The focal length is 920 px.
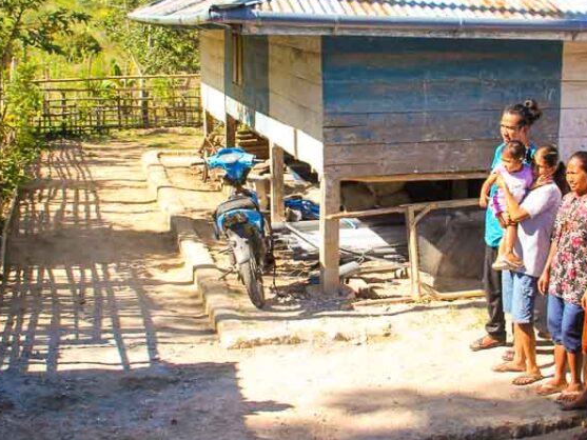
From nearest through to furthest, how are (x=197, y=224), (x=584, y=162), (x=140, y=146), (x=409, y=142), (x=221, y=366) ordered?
(x=584, y=162), (x=221, y=366), (x=409, y=142), (x=197, y=224), (x=140, y=146)

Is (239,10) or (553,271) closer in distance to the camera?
(553,271)

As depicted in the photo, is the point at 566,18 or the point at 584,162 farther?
the point at 566,18

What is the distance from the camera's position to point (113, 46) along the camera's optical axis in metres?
32.7

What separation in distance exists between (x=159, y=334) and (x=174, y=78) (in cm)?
1509

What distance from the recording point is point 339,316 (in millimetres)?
7712

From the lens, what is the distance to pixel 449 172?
8390mm

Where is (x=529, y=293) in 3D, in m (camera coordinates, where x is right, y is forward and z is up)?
(1.53, 5.97, -0.47)

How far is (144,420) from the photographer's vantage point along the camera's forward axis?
5.61 metres

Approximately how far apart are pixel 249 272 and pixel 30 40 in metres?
3.98

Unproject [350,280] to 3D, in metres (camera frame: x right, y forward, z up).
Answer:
(0.54, 8.75, -0.57)

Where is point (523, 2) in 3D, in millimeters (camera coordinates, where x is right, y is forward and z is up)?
(1986, 7864, 1880)

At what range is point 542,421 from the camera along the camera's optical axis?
214 inches

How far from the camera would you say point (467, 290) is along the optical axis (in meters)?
9.28

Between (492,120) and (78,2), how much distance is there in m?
31.6

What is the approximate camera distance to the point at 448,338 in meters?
7.11

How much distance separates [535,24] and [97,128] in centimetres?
1509

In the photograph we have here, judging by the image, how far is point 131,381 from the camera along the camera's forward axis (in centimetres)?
629

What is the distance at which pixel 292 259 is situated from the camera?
401 inches

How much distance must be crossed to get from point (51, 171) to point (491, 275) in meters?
11.0

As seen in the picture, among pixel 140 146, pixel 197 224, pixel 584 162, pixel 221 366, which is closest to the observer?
pixel 584 162

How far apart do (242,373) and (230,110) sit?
7769 mm

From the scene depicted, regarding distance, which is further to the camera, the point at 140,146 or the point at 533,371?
the point at 140,146
